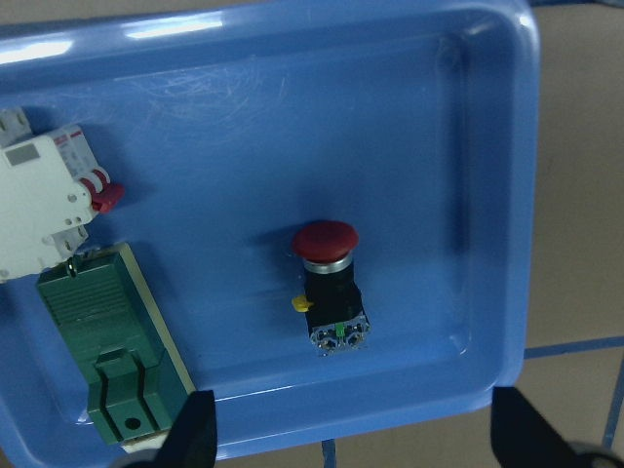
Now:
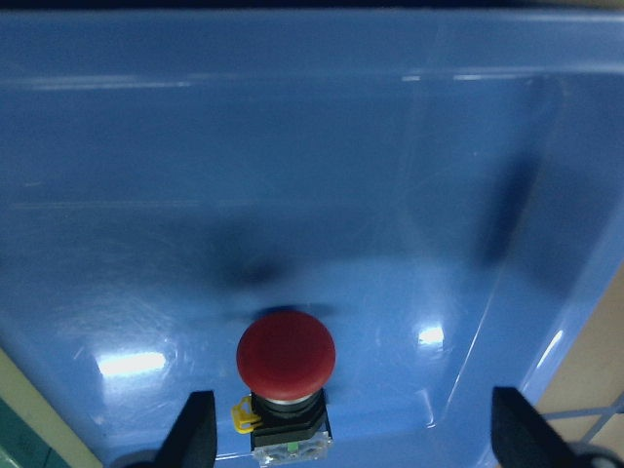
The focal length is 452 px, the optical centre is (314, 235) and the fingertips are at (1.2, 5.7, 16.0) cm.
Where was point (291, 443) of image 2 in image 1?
[337, 323]
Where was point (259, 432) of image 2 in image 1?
[313, 312]
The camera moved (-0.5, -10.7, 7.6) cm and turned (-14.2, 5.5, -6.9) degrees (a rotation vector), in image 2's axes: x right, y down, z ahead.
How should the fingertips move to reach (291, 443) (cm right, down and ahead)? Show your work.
Match in image 1: (337, 323)
Lens distortion: small
Without the rotation = (337, 323) rotated by (14.2, -5.5, 6.9) degrees = (290, 210)
Shift in y = 210 - 443 = -233 px
Pixels from centre = 210 - 235 = -25 px
Depth = (focal length * move down - pixels from centre * move ahead) / shift = (452 * (-10.7) - (-25) * 7.6) / (-233) = (-4836.4 - (-190)) / (-233) = -4646.4 / (-233) = 19.9 cm
Right of the camera = (x - centre x) * depth / focal length = (291 - 314) * 19.9 / 452 = -1.0 cm
Down from the camera = (y - centre y) * depth / focal length = (443 - 235) * 19.9 / 452 = 9.2 cm
Offset = (right, down, depth) - fingertips = (-1.0, 9.2, 19.9) - (1.2, 5.7, 16.0) = (-2.2, 3.5, 3.9) cm
Would the fingertips close on that exact spot? no
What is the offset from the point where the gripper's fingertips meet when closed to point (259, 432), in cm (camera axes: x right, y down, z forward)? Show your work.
Match in image 1: (313, 312)
Lens distortion: small
Without the rotation = (313, 312) rotated by (14.2, -5.5, 6.9) degrees = (267, 196)
Shift in y = 196 - 432 = -236 px
Pixels from centre = 196 - 235 = -39 px
Depth = (focal length * move down - pixels from centre * move ahead) / shift = (452 * (-10.7) - (-39) * 7.6) / (-236) = (-4836.4 - (-296.4)) / (-236) = -4540 / (-236) = 19.2 cm
Right of the camera = (x - centre x) * depth / focal length = (259 - 314) * 19.2 / 452 = -2.3 cm
Down from the camera = (y - centre y) * depth / focal length = (432 - 235) * 19.2 / 452 = 8.4 cm
Offset = (right, down, depth) - fingertips = (-2.3, 8.4, 19.2) - (1.2, 5.7, 16.0) = (-3.5, 2.7, 3.2) cm
Would the fingertips close on that exact spot? no
